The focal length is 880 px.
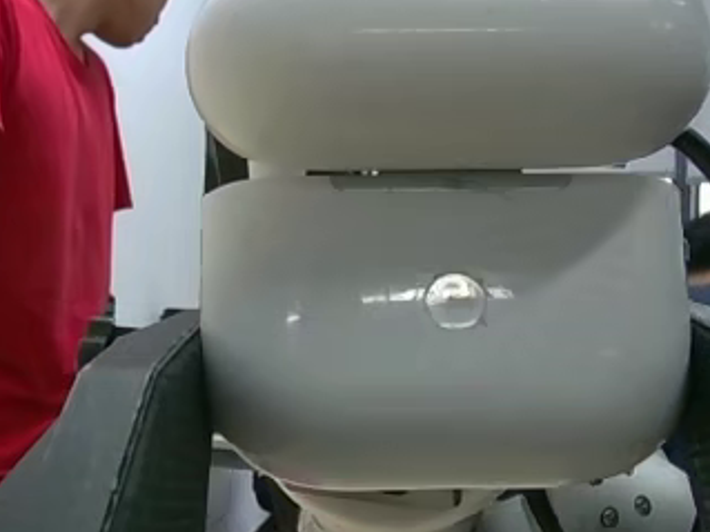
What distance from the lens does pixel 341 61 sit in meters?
0.082

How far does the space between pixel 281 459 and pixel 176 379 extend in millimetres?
14

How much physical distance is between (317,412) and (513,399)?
0.064 ft

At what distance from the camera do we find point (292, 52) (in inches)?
3.24

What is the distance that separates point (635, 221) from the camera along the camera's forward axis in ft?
0.296

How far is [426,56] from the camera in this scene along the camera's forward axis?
0.268ft

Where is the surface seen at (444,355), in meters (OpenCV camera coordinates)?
(0.009, 0.009, 0.088)

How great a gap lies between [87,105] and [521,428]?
3.897 feet

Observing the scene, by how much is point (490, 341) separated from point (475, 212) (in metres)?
0.014

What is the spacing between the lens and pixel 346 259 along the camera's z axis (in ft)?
0.298

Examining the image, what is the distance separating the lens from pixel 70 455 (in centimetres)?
6.9

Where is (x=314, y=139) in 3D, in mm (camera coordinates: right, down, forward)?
(-4, -13, 88)

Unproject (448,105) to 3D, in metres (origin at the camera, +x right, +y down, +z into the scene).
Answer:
(0.009, -0.015, 0.084)

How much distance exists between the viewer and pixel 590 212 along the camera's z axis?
0.297 feet

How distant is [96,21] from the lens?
3.911ft

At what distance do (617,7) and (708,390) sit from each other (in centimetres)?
3.9

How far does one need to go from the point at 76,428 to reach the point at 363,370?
2.8cm

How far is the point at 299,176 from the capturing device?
0.093 metres
